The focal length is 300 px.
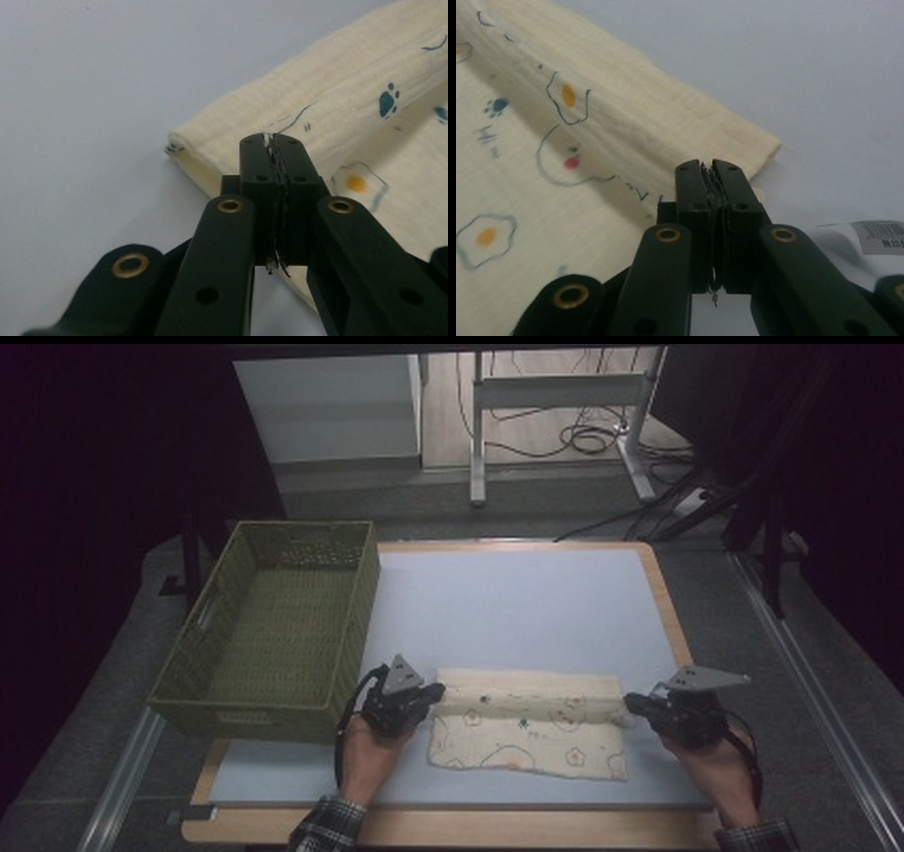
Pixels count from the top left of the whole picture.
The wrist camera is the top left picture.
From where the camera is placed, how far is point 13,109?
0.622 feet

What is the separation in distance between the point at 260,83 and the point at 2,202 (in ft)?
0.482

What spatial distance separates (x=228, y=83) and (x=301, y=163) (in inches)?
4.87

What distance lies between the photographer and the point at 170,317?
49 mm

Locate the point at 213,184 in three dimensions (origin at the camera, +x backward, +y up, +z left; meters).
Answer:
(-0.142, -0.007, 0.004)

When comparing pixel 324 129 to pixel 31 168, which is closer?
pixel 324 129

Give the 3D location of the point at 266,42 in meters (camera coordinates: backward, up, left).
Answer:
(-0.224, 0.093, -0.032)

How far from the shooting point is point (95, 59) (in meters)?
0.216

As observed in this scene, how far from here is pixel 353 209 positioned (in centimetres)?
7.3

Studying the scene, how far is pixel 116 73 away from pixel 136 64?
14 mm

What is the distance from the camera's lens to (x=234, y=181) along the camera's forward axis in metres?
0.095

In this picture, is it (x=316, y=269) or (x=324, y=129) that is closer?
(x=316, y=269)

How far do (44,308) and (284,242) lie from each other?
0.341 feet

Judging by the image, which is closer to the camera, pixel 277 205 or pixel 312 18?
pixel 277 205

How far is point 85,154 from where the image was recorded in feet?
0.556

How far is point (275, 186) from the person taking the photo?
0.270ft

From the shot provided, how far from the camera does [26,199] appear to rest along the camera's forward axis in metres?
0.155
